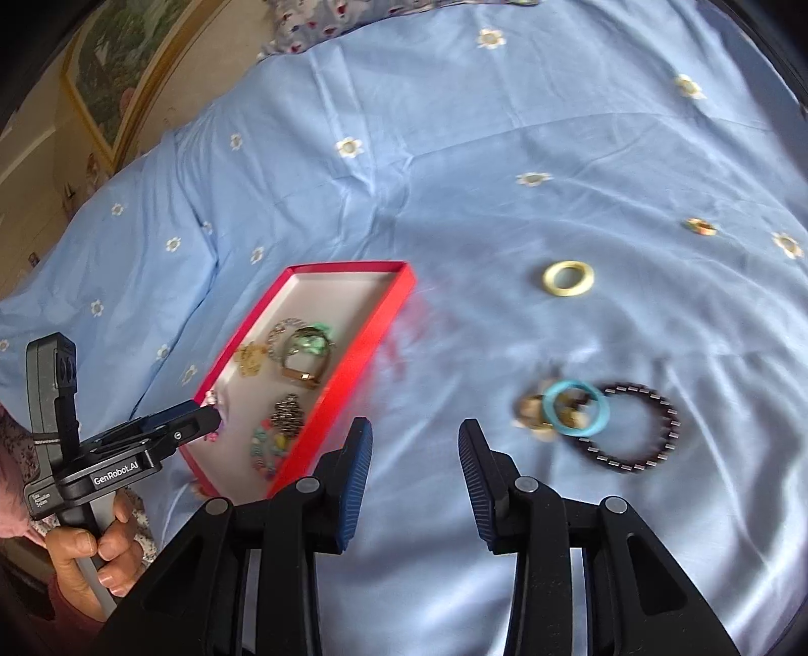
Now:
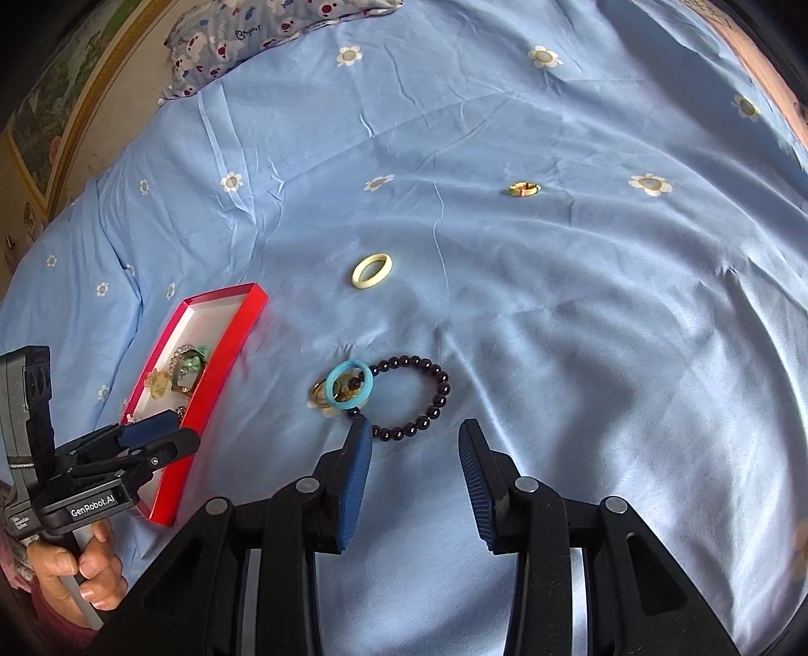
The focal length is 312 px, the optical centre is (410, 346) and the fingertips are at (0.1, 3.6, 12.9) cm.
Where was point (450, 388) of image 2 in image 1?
[680, 423]
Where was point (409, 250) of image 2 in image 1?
[608, 264]
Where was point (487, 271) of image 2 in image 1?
[691, 307]
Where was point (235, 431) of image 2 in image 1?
[399, 443]
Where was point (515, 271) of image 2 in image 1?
[718, 314]
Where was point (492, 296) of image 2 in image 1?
[699, 335]
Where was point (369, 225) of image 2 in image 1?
[553, 225]
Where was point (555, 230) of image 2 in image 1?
[742, 281]
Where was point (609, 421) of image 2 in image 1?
[786, 465]
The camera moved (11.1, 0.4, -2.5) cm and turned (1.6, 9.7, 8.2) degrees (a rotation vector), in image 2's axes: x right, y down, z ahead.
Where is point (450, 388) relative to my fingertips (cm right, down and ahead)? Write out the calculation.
Match in image 1: (680, 423)
Lens distortion: too large to triangulate
Depth by eye: about 17.2 cm
Right of the camera = (x - centre x) * depth / focal length = (450 - 410) * 17.2 / 312 = 2.2 cm
Down from the camera = (y - centre y) * depth / focal length = (388 - 346) * 17.2 / 312 = 2.3 cm
Offset = (right, down, depth) - fingertips = (2.2, 2.3, 17.2) - (0.1, 3.6, 12.9) = (2.1, -1.3, 4.3) cm
Is that point where the fingertips would close? no
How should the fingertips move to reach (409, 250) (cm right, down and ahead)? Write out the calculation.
Match in image 1: (608, 264)
Lens distortion: too large to triangulate
Depth by eye: about 25.5 cm
Right of the camera: about -0.1 cm
Down from the camera: about -8.2 cm
Offset = (right, down, depth) - fingertips = (-0.1, -8.2, 25.5) - (0.1, 3.6, 12.9) = (-0.2, -11.8, 12.6) cm
Is that point where the fingertips would close? no
